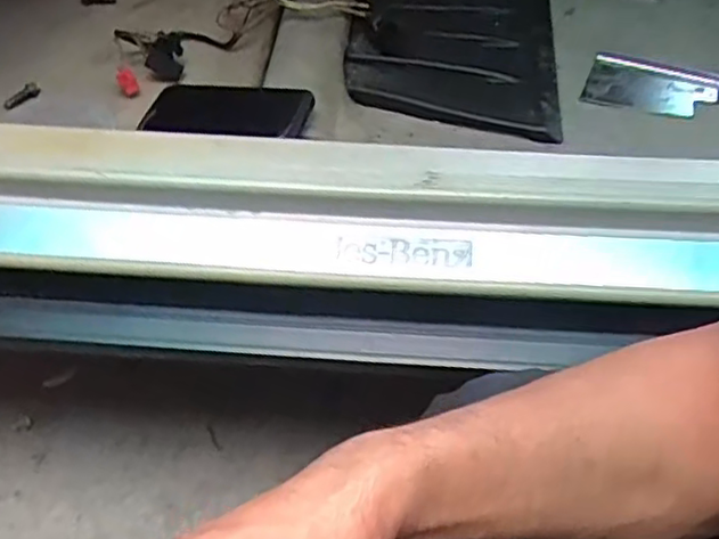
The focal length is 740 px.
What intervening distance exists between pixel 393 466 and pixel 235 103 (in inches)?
20.00

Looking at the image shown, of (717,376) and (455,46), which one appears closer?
(717,376)

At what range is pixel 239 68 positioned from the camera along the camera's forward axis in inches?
31.38

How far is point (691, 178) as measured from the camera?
0.521 m

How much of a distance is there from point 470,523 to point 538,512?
3.3 centimetres

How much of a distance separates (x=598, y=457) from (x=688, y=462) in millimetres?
46

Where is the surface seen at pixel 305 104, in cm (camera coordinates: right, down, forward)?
(-5.0, -15.5, 70.1)

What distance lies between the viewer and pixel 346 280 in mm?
499

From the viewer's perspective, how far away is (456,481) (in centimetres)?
30.2

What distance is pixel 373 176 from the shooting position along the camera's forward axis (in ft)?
1.685

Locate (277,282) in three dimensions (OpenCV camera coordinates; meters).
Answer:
(-0.056, 0.009, 0.506)

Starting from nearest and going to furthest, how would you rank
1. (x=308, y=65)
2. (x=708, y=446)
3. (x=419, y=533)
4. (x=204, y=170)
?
(x=419, y=533) → (x=708, y=446) → (x=204, y=170) → (x=308, y=65)

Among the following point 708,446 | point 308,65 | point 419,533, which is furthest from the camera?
point 308,65

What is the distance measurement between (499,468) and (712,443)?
109mm

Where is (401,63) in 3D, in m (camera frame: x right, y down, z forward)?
(0.047, -0.231, 0.835)

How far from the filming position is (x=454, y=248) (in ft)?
1.692

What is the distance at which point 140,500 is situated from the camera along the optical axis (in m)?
0.740

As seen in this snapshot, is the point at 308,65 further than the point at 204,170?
Yes

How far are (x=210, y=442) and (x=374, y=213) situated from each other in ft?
1.261

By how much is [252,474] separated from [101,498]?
15.2 centimetres

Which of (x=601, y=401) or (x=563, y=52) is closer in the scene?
(x=601, y=401)

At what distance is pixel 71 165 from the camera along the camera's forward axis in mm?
529

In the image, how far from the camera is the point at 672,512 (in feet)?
1.126
